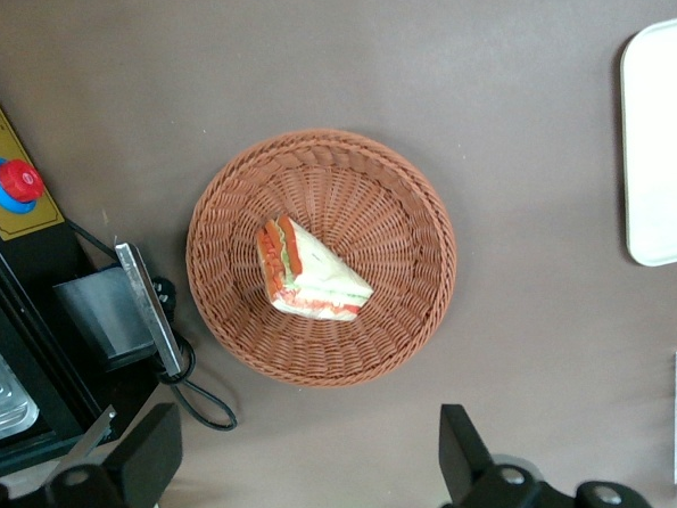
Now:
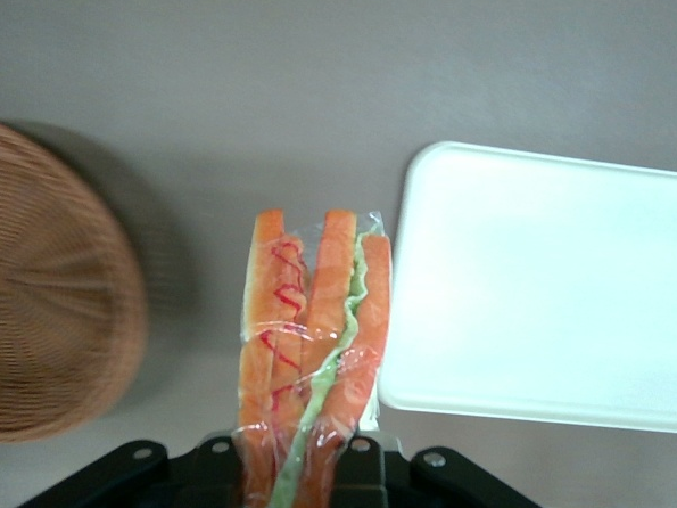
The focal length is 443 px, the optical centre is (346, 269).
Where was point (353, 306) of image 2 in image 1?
out of view
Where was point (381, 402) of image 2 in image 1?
[637, 268]
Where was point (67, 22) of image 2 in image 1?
[341, 50]
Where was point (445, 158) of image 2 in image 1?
[647, 43]
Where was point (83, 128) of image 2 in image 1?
[364, 124]
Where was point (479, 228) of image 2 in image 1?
out of view
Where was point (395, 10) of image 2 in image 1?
out of view
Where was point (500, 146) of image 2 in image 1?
out of view
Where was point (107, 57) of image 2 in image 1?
[372, 64]
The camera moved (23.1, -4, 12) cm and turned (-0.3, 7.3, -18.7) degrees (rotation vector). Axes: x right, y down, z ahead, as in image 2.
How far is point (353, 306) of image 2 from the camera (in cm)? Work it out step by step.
Same point in image 1: out of view, so can't triangulate
Estimated depth ~ 14.3 cm
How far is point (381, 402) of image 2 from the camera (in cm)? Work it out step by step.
Same point in image 1: (637, 268)
Lens distortion: small
Corrected for the turn = (637, 268) rotated by (0.3, -7.3, 18.7) degrees = (550, 344)
Disparity in x = 550 - 381 = 169 px
Pixels from centre = 550 - 346 = 204 px
Depth = (focal length * move right - pixels from centre * move ahead) / disparity = (443 * 23.1 - 204 * 12) / 169 = (10233.3 - 2448) / 169 = 7785.3 / 169 = 46.1 cm
